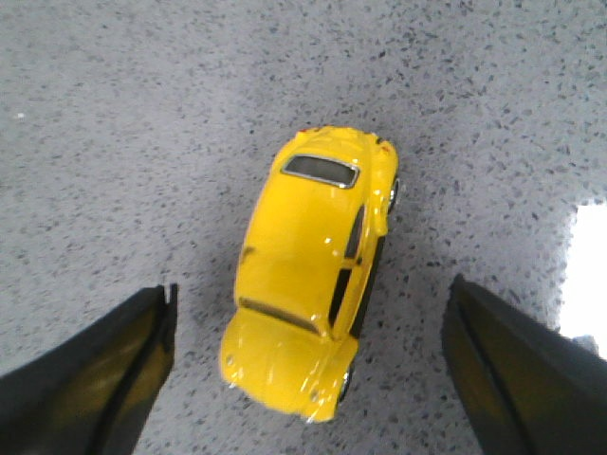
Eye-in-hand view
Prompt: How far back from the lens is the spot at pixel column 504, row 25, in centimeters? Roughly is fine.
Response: 17 centimetres

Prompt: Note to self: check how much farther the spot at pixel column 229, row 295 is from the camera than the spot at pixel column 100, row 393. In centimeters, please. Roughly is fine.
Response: 12 centimetres

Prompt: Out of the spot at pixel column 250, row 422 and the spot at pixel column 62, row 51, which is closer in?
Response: the spot at pixel column 250, row 422

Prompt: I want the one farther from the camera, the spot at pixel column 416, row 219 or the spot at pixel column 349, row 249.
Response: the spot at pixel column 416, row 219

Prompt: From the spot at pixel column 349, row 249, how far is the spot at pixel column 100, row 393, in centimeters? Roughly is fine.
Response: 9 centimetres

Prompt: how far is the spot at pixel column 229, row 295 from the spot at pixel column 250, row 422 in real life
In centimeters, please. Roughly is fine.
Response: 5 centimetres

